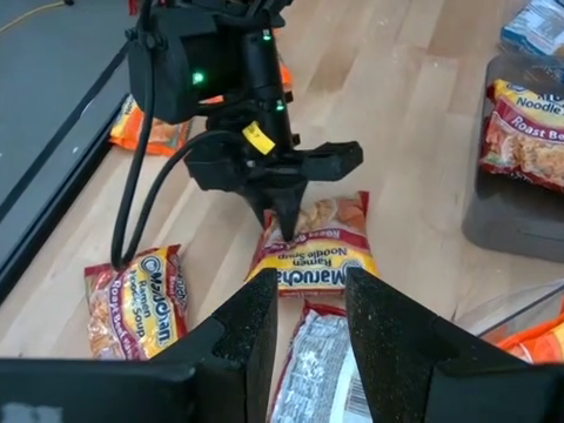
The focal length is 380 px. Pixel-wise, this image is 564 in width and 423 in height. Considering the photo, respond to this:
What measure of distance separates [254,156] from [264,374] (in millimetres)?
261

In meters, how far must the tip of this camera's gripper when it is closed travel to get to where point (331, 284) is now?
0.237

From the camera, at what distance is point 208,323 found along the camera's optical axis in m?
0.071

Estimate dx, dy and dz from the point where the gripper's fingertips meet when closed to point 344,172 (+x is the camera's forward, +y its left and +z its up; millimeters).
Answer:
(208, -44, 53)

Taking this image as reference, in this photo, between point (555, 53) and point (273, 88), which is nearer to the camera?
point (273, 88)

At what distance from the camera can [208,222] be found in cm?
45.3

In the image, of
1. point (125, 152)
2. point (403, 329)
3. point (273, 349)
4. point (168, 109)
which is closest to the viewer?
point (403, 329)

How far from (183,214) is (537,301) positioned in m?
0.363

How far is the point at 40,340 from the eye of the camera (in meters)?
0.412

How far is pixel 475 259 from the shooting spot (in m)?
0.380

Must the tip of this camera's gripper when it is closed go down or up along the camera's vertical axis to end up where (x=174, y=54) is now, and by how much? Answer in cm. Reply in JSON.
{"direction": "up", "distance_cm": 12.9}

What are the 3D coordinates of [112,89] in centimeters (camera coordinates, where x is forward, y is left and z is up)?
(194.5, 87.9, 62.9)

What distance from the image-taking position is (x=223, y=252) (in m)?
0.430

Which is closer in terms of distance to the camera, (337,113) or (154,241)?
(154,241)

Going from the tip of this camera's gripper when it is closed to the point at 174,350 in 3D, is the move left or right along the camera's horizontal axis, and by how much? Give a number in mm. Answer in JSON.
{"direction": "left", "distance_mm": 25}

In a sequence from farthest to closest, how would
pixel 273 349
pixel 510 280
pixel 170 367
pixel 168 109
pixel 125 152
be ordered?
pixel 125 152, pixel 510 280, pixel 168 109, pixel 273 349, pixel 170 367

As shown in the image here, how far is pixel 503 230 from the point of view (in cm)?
34.5

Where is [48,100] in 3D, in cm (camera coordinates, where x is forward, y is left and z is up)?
(199.5, 124.6, 59.3)

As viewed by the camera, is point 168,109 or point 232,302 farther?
point 168,109

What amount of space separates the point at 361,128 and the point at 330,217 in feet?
0.526

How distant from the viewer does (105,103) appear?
1899 mm

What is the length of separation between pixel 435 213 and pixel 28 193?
183.8cm

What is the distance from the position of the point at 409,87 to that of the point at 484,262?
0.831ft

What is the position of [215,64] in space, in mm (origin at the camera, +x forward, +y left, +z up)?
(281, 49, 109)

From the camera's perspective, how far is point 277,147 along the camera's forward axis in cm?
33.7

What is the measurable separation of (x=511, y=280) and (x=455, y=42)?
348mm

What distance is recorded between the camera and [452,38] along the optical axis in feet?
1.771
